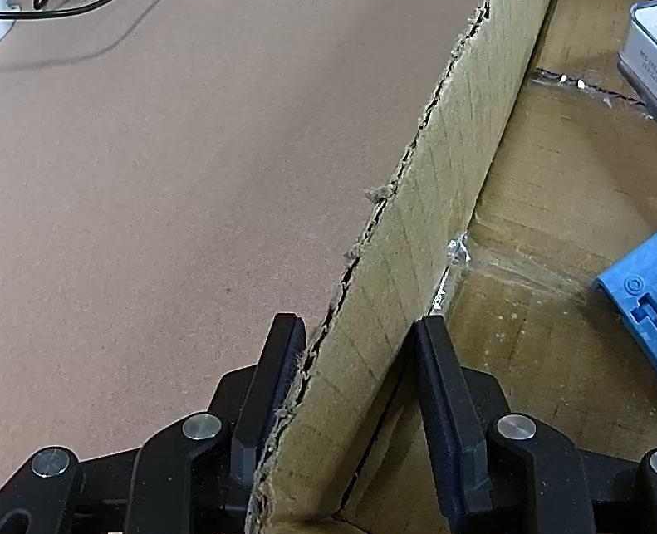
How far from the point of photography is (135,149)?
194mm

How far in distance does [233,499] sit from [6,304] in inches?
5.89

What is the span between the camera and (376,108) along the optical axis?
0.183 metres

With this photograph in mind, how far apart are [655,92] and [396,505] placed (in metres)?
0.158

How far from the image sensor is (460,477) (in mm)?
77

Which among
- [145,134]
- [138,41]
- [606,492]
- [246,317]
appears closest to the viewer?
[606,492]

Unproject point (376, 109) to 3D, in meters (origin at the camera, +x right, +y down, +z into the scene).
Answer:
(0.018, -0.058, 0.182)

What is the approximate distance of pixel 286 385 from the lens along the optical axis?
0.094 metres

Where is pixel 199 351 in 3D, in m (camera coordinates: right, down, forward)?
(-0.039, 0.026, 0.151)

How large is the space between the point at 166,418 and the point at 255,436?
0.076 m

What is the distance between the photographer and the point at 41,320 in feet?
0.542

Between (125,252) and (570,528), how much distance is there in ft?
0.524

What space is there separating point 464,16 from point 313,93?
7.9 centimetres

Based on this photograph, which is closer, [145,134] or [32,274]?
[32,274]

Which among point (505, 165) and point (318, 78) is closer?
point (505, 165)

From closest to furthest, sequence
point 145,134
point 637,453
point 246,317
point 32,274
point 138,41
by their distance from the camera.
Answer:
point 637,453 → point 246,317 → point 32,274 → point 145,134 → point 138,41

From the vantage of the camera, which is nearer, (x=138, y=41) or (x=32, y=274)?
(x=32, y=274)

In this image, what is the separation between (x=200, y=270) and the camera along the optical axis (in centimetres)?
16.4

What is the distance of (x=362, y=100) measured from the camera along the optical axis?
0.185 metres

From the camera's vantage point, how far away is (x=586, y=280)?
0.134m

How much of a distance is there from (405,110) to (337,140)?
2.8cm

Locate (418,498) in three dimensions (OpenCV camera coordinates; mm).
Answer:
(21, 59, 117)

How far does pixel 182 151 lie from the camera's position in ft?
0.619
